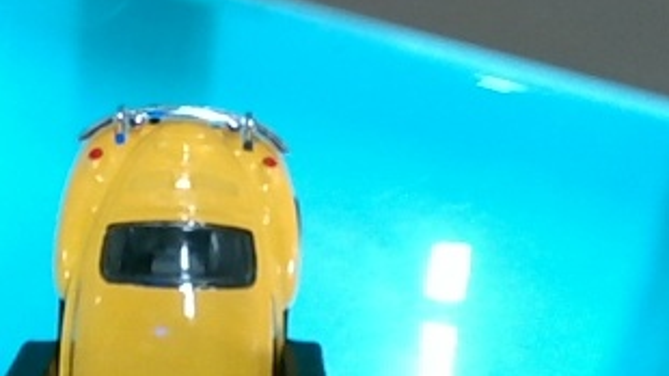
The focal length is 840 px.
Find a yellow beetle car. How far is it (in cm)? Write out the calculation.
Location: (178, 236)
Edges: (60, 351), (280, 362)
Apparent size = √((280 - 60)² + (362 - 351)²) = 220 px
Real size ≈ 3.9 cm
Distance = focal length × real size / apparent size = 840 × 3.9 / 220 = 14.9 cm
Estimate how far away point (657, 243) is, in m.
0.309
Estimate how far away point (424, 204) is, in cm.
31.5
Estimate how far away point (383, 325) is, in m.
0.323
